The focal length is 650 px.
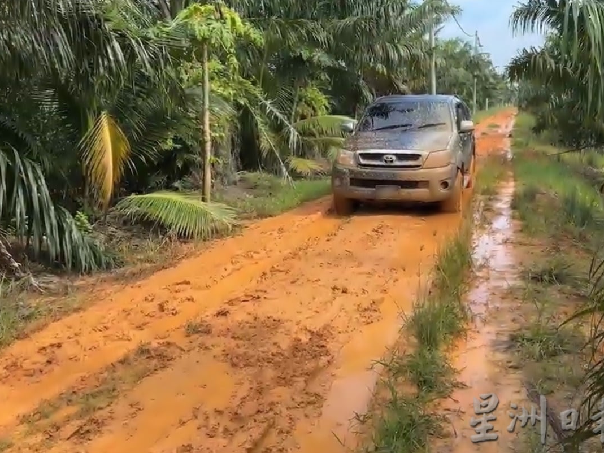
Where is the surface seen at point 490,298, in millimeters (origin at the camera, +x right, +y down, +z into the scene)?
(1669, 637, 5704)

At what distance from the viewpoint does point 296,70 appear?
16736mm

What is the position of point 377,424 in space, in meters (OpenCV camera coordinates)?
(0.42, 1.10, 3.59)

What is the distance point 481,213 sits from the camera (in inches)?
381

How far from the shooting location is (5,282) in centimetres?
628

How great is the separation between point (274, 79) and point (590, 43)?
30.7 feet

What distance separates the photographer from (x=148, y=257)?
765 centimetres

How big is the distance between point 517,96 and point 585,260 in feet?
102

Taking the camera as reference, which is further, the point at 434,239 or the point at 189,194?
the point at 189,194

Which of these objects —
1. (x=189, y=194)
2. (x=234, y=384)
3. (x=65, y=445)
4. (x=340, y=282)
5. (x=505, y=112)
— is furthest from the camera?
(x=505, y=112)

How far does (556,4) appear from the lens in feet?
30.0

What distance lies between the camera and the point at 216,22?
860cm

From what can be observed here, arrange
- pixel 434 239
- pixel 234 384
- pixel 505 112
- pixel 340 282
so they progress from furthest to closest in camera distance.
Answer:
pixel 505 112
pixel 434 239
pixel 340 282
pixel 234 384

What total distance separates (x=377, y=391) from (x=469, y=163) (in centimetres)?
766

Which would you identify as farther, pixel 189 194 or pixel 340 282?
pixel 189 194

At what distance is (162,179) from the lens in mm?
10625

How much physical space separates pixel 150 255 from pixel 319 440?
4586 mm

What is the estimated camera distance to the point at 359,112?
22.5 meters

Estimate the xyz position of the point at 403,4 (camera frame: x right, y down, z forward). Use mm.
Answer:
(3008, -6575, 19090)

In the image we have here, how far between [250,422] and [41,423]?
1.24m

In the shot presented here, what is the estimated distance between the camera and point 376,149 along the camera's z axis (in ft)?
30.3

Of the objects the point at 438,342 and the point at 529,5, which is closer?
the point at 438,342

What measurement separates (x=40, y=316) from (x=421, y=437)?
3.65 m
